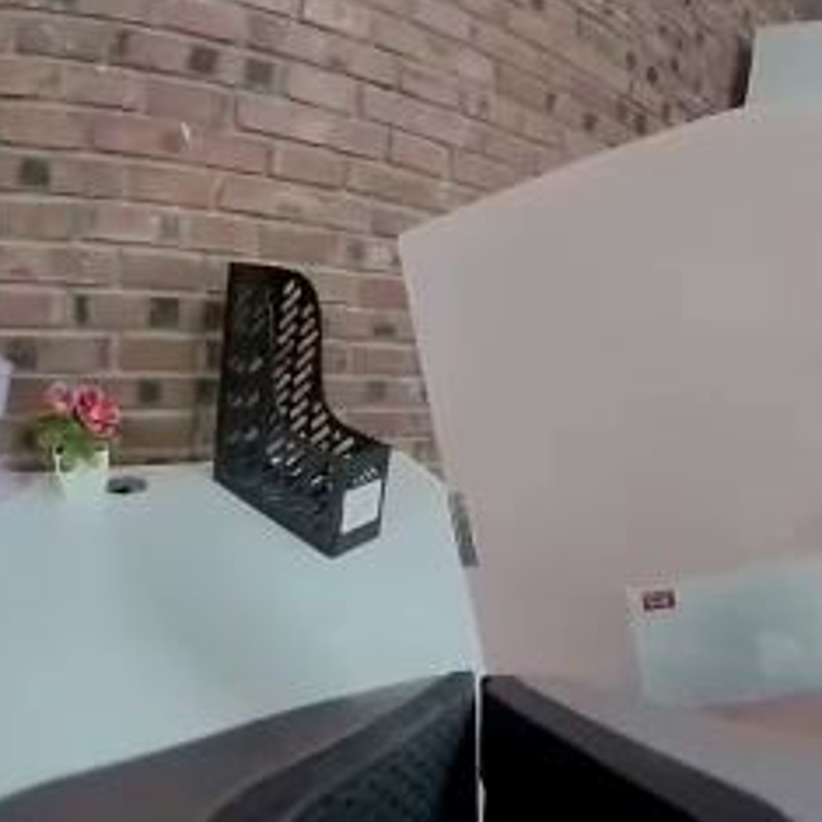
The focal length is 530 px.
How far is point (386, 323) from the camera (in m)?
0.884
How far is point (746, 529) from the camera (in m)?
0.205
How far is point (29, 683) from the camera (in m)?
0.341
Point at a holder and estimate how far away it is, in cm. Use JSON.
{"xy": [292, 459], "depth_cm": 62.2}
